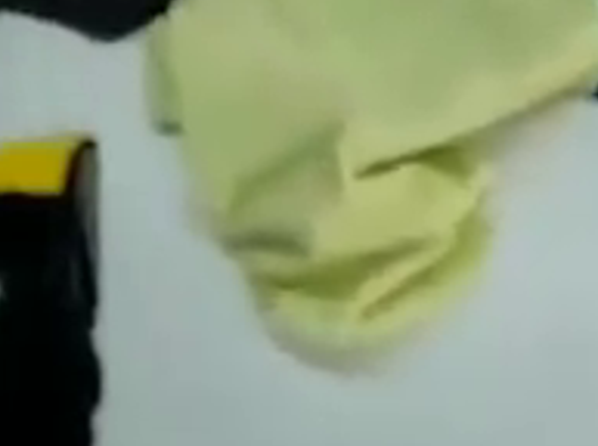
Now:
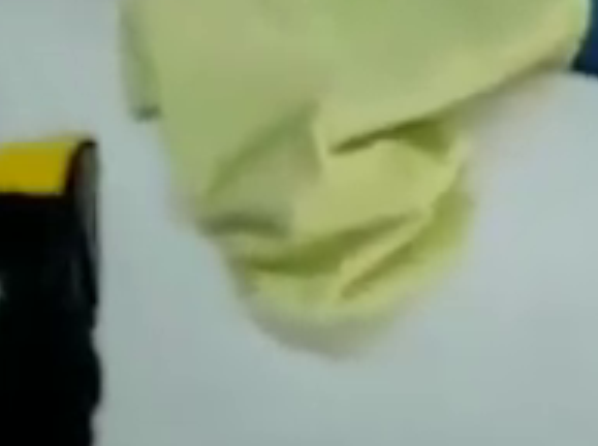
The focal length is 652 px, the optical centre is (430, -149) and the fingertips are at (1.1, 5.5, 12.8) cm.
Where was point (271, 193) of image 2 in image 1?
[292, 212]
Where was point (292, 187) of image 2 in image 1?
[314, 207]
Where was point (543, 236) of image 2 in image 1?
[561, 262]
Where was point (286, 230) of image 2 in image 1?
[307, 249]
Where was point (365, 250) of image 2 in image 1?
[386, 271]
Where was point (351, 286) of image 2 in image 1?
[371, 306]
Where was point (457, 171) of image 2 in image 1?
[477, 197]
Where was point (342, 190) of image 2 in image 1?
[363, 212]
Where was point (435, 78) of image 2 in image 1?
[458, 104]
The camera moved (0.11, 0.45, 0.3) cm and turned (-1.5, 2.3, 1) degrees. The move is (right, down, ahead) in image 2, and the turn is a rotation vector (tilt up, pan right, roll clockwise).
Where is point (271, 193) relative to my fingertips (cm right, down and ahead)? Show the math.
Match in image 1: (292, 212)
Lens distortion: too large to triangulate
Depth ≈ 24.2 cm
Right of the camera ≈ -6.7 cm
Down from the camera ≈ 14.4 cm
From the fingertips = (right, down, depth) − fingertips = (-6.7, 14.4, 24.2) − (1.1, 5.5, 12.8) = (-7.8, 8.9, 11.4) cm
Would closing now pinch that exact spot? no
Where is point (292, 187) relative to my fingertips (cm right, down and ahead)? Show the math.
Match in image 1: (314, 207)
Lens distortion: too large to triangulate
Depth ≈ 23.6 cm
Right of the camera ≈ -5.6 cm
Down from the camera ≈ 13.6 cm
From the fingertips = (right, down, depth) − fingertips = (-5.6, 13.6, 23.6) − (1.1, 5.5, 12.8) = (-6.7, 8.1, 10.8) cm
Would closing now pinch that exact spot? no
